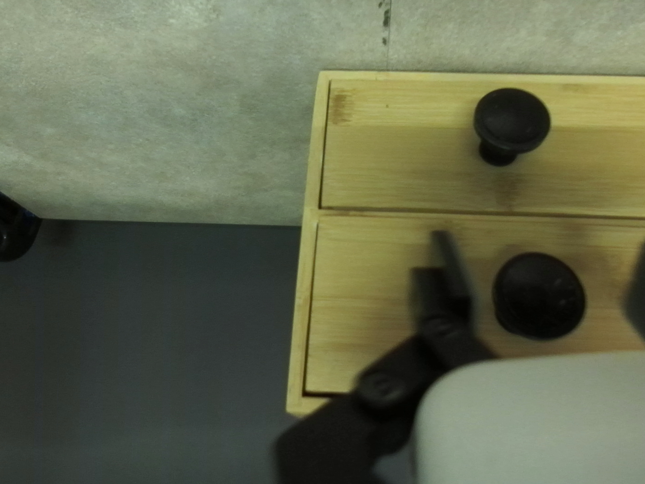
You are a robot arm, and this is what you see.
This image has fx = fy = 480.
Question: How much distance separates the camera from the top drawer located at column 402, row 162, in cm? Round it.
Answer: Roughly 21 cm

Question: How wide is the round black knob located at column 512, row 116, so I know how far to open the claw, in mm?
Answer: Roughly 30 mm

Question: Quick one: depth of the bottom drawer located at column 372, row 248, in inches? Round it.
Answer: Roughly 8 in

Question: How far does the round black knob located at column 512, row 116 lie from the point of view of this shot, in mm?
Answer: Roughly 192 mm

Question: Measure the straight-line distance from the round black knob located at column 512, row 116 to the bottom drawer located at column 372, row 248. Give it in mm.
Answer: Roughly 77 mm

